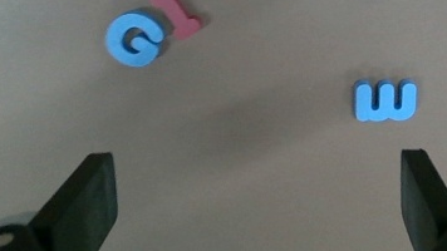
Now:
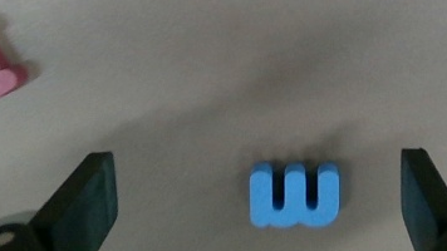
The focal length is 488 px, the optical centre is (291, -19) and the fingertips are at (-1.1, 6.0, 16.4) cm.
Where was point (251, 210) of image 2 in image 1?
[356, 110]
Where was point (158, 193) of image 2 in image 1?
[292, 101]
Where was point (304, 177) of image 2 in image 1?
[393, 88]
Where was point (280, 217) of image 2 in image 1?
[376, 115]
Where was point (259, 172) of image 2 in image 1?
[363, 85]
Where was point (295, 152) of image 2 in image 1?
[384, 72]
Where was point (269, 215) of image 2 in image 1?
[368, 113]
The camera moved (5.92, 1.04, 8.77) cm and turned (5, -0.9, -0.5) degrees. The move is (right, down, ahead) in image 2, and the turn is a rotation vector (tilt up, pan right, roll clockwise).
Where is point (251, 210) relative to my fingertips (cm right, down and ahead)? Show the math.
Match in image 1: (356, 110)
Lens distortion: small
Without the rotation = (356, 110) rotated by (-5, 0.9, 0.5) degrees = (364, 158)
Shift in x = 364 − 251 = 113 px
Pixels from centre = 364 − 291 = 73 px
Depth = (focal length × move right − pixels from centre × move ahead) ÷ shift = (488 × 5.92 − 73 × 8.77) ÷ 113 = (2888.96 − 640.21) ÷ 113 = 2248.75 ÷ 113 = 19.9 cm
Right of the camera = (x − centre x) × depth ÷ focal length = (251 − 291) × 19.9 ÷ 488 = -1.6 cm
Down from the camera = (y − centre y) × depth ÷ focal length = (210 − (-19)) × 19.9 ÷ 488 = 9.3 cm
From the fingertips = (right, down, depth) − fingertips = (-1.6, 9.3, 19.9) − (-1.1, 6.0, 16.4) = (-0.5, 3.3, 3.5) cm
Is that point where the fingertips would close? no
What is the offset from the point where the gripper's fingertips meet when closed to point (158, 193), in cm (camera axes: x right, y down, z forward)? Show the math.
Match in image 1: (292, 101)
Lens distortion: small
Without the rotation = (292, 101) rotated by (-5, 0.9, 0.5) degrees = (299, 147)
Shift in x = 299 − 158 = 141 px
Pixels from centre = 299 − 291 = 8 px
Depth = (focal length × move right − pixels from centre × move ahead) ÷ shift = (488 × 5.92 − 8 × 8.77) ÷ 141 = (2888.96 − 70.16) ÷ 141 = 2818.8 ÷ 141 = 20.0 cm
Right of the camera = (x − centre x) × depth ÷ focal length = (158 − 291) × 20.0 ÷ 488 = -5.5 cm
Down from the camera = (y − centre y) × depth ÷ focal length = (193 − (-19)) × 20.0 ÷ 488 = 8.7 cm
From the fingertips = (right, down, depth) − fingertips = (-5.5, 8.7, 20.0) − (-1.1, 6.0, 16.4) = (-4.4, 2.7, 3.6) cm
Is that point where the fingertips would close? no
